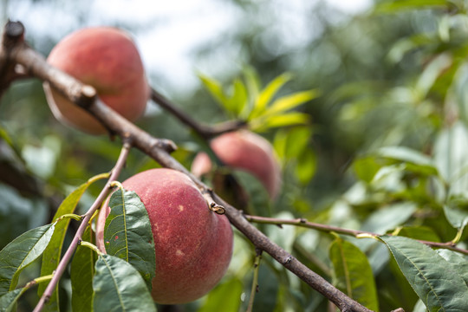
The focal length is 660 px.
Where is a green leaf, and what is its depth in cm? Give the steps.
Position in the image: (131, 233)
Edge pixels: (117, 190), (150, 289)
Apparent size = √((150 − 117)² + (289 − 190)²) = 104 px
Real size ≈ 5.3 cm
Distance from the camera = focal length × real size ÷ apparent size = 660 × 5.3 ÷ 104 = 33.6 cm
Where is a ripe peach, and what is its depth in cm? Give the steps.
Position in the image: (179, 236)
Edge pixels: (152, 170), (204, 293)
Apparent size = √((204 − 152)² + (293 − 170)²) = 134 px
Real size ≈ 7.4 cm
Distance from the camera = focal length × real size ÷ apparent size = 660 × 7.4 ÷ 134 = 36.4 cm
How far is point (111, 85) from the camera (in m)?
0.497
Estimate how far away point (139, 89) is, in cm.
51.6
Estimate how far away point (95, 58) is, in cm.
49.5
